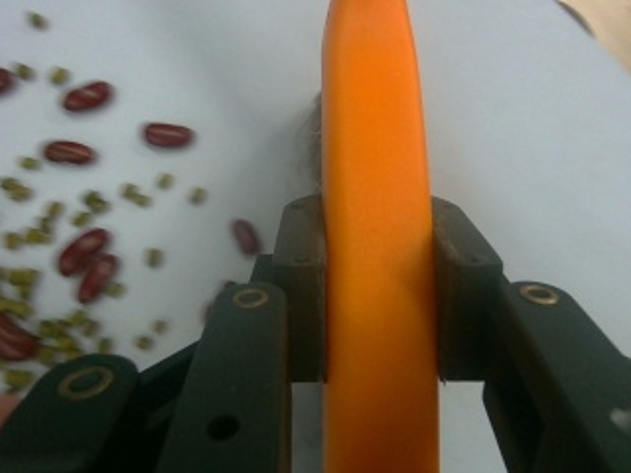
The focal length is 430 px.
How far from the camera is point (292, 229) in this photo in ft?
0.282

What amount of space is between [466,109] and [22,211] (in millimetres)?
173

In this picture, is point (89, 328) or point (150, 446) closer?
point (150, 446)

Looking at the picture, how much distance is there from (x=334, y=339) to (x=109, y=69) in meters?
0.129

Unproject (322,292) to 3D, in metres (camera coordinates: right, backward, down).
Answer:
(0.001, -0.075, 0.010)

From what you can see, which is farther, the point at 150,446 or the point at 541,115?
the point at 541,115

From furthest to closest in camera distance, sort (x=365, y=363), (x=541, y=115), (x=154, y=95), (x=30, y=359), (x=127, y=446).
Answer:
(x=541, y=115), (x=154, y=95), (x=30, y=359), (x=365, y=363), (x=127, y=446)

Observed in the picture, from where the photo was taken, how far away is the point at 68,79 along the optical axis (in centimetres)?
14.6

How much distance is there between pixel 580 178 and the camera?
198mm

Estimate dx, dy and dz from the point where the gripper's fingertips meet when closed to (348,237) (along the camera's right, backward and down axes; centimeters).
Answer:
(-0.9, 3.5, -0.6)

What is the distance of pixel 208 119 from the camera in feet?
0.512

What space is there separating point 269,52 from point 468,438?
16.4 centimetres

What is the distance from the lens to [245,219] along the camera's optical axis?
0.150 meters

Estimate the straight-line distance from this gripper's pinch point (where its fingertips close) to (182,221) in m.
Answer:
0.068

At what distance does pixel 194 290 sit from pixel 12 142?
72 millimetres

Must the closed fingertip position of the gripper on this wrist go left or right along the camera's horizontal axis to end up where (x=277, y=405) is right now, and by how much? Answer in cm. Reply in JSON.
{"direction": "left", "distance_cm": 1.9}

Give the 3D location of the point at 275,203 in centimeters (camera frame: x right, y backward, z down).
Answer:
(-1.4, -15.5, -1.2)

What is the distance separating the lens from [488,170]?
0.605 ft

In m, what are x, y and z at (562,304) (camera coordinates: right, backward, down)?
(0.040, -0.067, 0.011)

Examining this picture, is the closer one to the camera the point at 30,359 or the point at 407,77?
the point at 407,77

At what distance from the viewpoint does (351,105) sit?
8.1 centimetres

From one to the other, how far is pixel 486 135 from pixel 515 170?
0.068ft

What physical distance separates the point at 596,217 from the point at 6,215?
0.233 metres

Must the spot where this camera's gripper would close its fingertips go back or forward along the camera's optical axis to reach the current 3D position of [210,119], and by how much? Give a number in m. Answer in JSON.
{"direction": "forward", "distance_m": 0.044}

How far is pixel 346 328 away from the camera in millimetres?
77

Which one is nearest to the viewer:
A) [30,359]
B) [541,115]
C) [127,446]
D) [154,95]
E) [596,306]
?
[127,446]

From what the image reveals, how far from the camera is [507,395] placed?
0.068 m
